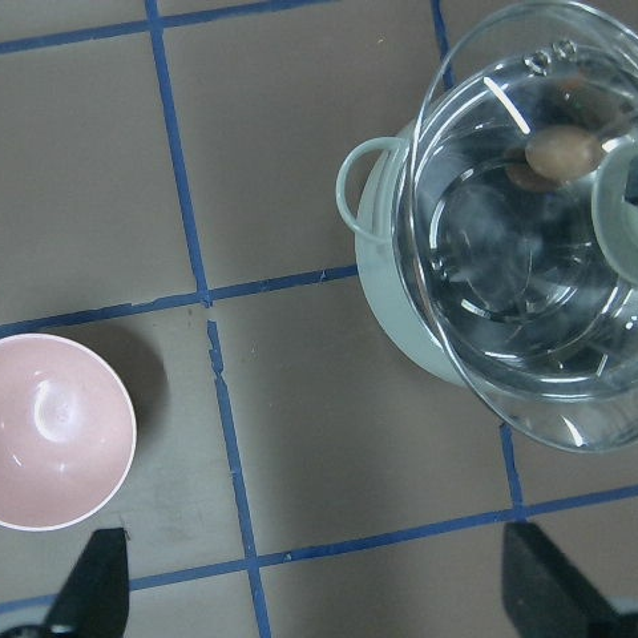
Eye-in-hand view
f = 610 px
Q: How far is the pink bowl at [36, 415] beyond where the jaws currently end, along the gripper axis?
A: 14 in
Q: fingers -> the brown egg at [561, 153]: lateral, vertical, depth?
A: Right by 8 in, then up by 6 in, then forward by 11 in
Q: distance left right from fingers to the pink bowl at [36, 415]?
A: Left by 8 in
